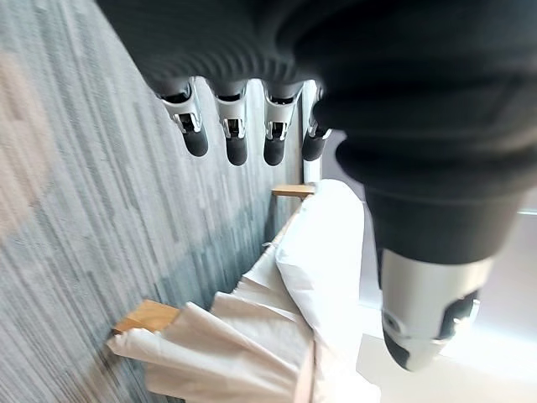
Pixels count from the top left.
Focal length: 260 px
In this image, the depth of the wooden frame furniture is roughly 75.1 cm.
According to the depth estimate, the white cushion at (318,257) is 86.3 cm from the camera.
